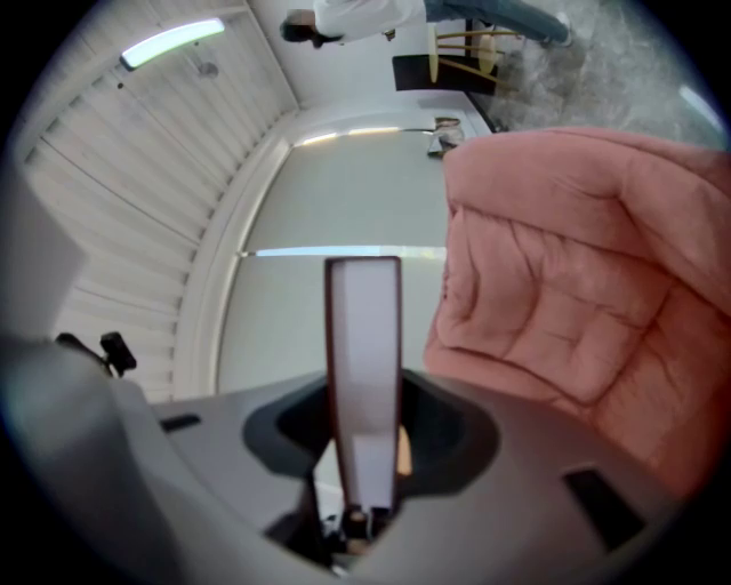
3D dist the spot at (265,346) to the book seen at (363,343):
5 feet.
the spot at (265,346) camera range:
4 feet.
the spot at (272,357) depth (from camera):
4 feet.
